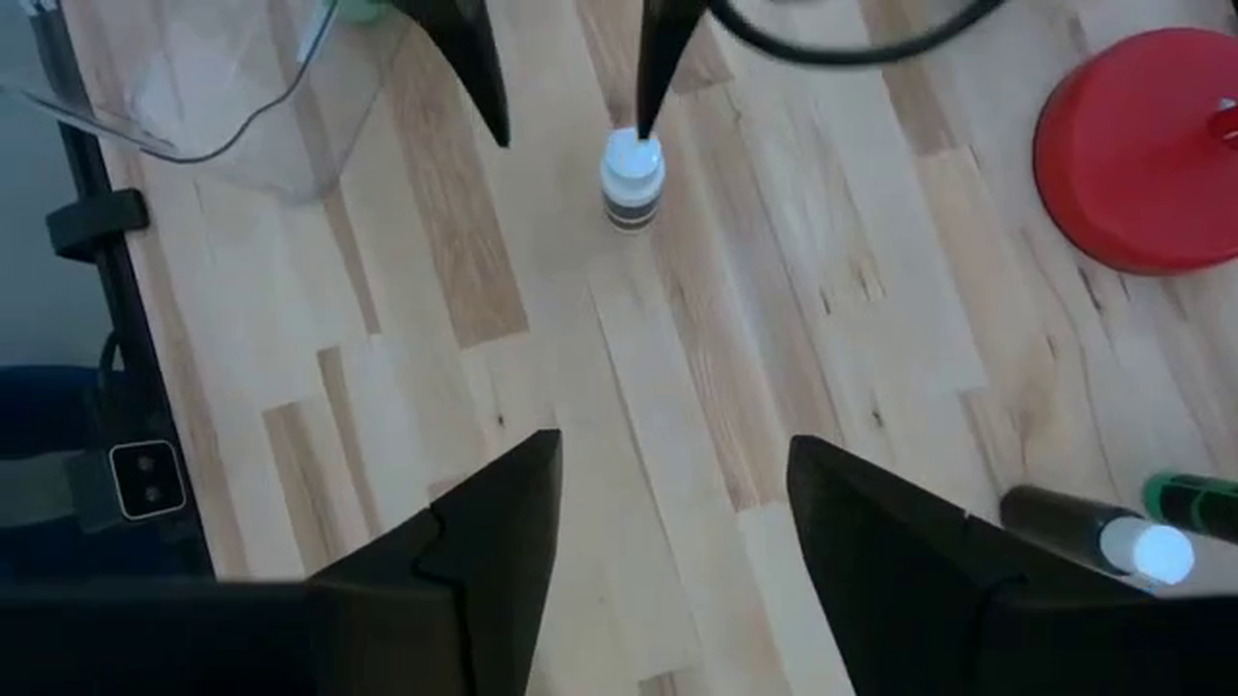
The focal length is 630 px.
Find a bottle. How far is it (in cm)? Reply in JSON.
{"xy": [1097, 532], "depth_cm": 31.0}
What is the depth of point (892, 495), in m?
0.078
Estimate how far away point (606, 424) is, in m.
0.391
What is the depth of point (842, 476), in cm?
8.5
